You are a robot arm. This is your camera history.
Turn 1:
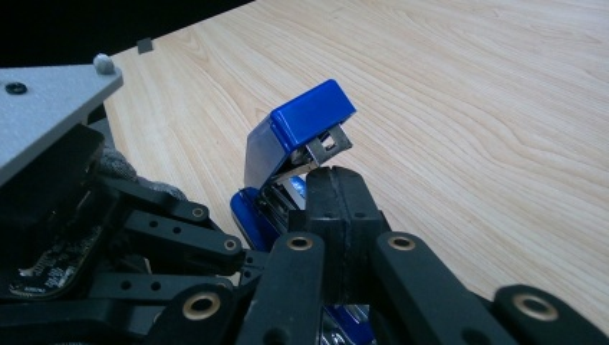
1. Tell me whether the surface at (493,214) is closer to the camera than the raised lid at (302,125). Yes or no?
no
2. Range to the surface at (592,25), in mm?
296 millimetres
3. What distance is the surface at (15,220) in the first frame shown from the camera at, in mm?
78 millimetres
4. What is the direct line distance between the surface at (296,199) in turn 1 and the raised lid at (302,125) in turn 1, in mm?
70 millimetres
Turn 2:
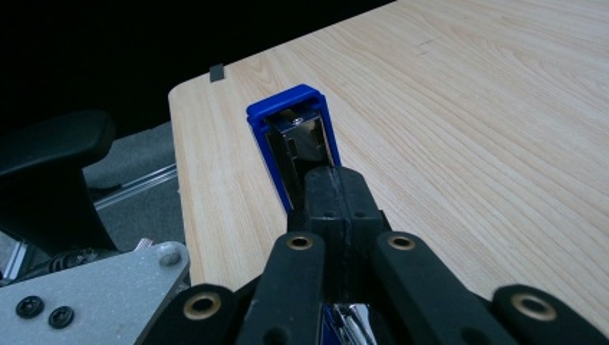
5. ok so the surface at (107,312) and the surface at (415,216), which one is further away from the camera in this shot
the surface at (415,216)
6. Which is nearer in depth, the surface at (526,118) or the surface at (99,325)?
the surface at (99,325)
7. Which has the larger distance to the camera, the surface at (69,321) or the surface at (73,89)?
the surface at (73,89)
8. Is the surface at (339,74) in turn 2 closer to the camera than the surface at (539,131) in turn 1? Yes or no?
no
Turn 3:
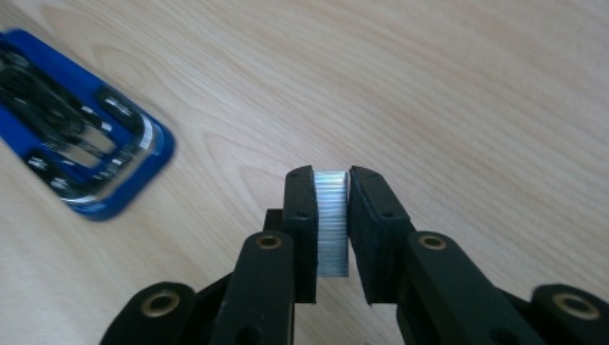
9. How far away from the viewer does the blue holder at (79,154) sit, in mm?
128 millimetres
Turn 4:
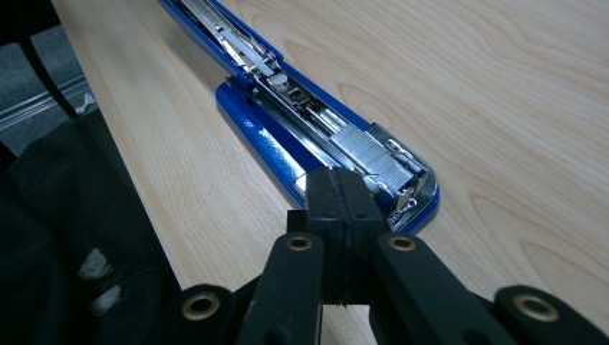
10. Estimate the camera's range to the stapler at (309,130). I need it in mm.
141 millimetres
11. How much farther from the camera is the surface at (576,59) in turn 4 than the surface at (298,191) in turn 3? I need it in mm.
102 millimetres
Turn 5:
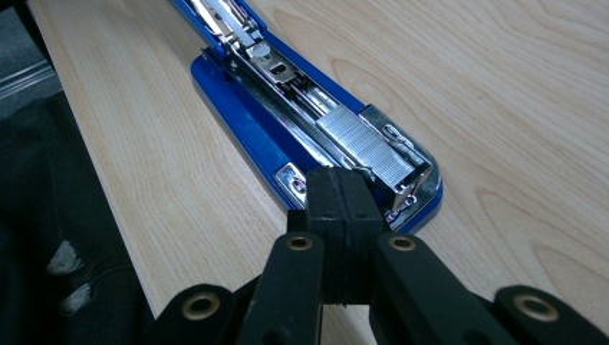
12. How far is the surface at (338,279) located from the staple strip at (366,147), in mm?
43 millimetres
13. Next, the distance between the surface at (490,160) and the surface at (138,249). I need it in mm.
155 millimetres
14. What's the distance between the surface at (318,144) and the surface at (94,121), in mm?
124 millimetres
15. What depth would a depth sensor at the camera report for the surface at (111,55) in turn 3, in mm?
186 millimetres
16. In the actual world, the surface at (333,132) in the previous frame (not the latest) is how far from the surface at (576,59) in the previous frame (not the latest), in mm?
169 millimetres
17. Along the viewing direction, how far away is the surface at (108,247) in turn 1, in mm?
121 millimetres
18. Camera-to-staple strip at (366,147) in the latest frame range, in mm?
101 millimetres
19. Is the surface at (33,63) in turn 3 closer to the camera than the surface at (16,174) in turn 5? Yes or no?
yes
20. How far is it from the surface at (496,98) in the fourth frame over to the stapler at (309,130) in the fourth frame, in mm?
116 millimetres
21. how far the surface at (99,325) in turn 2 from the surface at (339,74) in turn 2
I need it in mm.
346 millimetres
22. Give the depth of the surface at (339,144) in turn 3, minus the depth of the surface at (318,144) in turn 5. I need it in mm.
42 millimetres
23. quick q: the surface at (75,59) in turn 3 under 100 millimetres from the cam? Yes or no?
no
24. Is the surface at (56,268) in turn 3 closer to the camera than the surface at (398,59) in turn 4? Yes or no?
yes
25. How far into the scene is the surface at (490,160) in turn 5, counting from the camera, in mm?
136 millimetres
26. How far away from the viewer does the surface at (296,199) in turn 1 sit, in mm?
157 millimetres
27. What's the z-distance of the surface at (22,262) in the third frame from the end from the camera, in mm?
144 millimetres
